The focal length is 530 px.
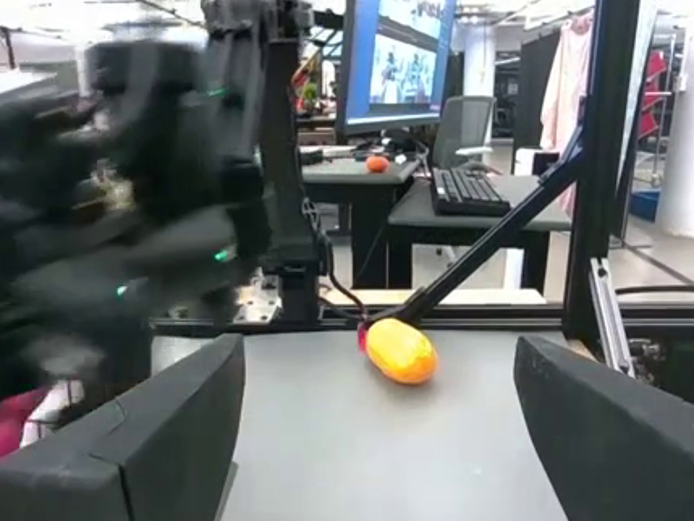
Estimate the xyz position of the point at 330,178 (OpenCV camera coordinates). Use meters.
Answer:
(-0.033, -0.161, 1.038)

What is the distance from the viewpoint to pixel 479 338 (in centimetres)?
64.8

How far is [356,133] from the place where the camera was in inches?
39.31

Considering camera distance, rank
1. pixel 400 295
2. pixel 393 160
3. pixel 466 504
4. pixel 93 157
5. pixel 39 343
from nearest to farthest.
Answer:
pixel 39 343, pixel 93 157, pixel 466 504, pixel 400 295, pixel 393 160

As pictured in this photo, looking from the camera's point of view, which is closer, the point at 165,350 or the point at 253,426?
the point at 253,426

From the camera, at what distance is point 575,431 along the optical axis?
8.5 centimetres

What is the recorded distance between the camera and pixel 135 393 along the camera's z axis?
0.247ft

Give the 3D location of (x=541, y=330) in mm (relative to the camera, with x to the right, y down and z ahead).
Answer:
(246, 90, 669)

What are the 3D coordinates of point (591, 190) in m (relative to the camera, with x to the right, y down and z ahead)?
(0.280, -0.080, 0.606)

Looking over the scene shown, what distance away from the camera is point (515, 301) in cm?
73.1

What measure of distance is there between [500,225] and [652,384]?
28.0 centimetres

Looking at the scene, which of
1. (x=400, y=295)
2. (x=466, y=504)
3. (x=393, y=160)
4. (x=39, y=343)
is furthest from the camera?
(x=393, y=160)

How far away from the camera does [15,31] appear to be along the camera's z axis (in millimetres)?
4305

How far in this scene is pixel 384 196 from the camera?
1051 millimetres

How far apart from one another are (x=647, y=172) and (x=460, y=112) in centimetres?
203.1

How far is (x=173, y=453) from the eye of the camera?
0.229ft

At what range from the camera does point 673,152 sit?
3.756m

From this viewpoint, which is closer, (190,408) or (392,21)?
(190,408)

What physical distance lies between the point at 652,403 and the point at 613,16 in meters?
0.601

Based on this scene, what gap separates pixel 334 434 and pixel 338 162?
30.12 inches

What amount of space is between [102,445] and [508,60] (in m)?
5.102

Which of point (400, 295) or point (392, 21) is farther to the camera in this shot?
point (392, 21)
